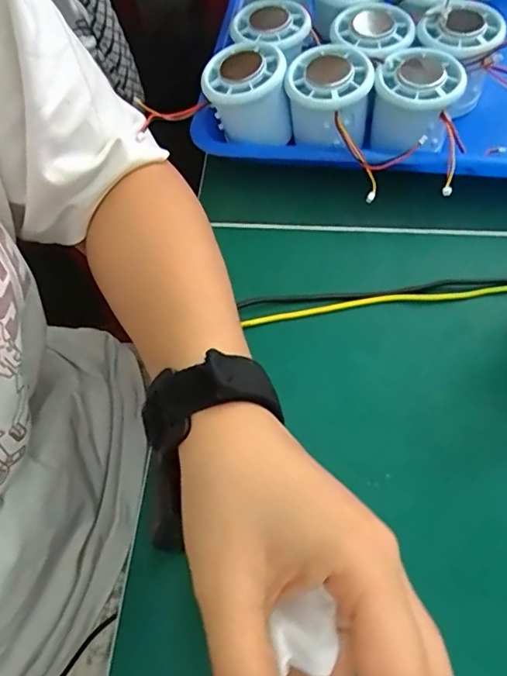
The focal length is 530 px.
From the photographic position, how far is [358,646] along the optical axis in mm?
150

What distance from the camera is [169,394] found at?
8.51 inches

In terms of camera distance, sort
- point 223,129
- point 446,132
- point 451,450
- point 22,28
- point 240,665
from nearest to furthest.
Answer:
point 240,665 < point 22,28 < point 451,450 < point 446,132 < point 223,129

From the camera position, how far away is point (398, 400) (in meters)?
0.308

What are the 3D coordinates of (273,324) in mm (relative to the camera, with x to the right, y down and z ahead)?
(12, -8, 327)

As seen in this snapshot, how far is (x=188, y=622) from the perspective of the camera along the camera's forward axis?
272mm

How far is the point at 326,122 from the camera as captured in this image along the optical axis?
35.1 cm

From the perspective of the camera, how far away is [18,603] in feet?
1.170

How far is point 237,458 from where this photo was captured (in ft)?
0.621

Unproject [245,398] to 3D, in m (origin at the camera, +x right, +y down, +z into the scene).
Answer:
(-0.003, 0.024, 0.206)

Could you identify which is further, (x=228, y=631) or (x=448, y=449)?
(x=448, y=449)

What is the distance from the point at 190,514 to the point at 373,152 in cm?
27.1

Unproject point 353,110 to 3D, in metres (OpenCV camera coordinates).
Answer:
(0.065, -0.148, 0.345)

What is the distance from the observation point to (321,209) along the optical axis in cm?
36.6

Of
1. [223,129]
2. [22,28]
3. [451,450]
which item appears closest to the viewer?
[22,28]

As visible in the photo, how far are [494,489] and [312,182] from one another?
0.223 metres

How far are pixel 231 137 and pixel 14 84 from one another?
15.5 cm

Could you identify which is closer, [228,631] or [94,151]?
[228,631]

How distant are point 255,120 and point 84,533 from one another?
32.5 cm

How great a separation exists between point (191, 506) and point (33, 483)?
0.218 m

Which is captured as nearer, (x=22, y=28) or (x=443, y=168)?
(x=22, y=28)

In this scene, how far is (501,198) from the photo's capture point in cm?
37.8

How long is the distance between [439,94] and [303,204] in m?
0.107
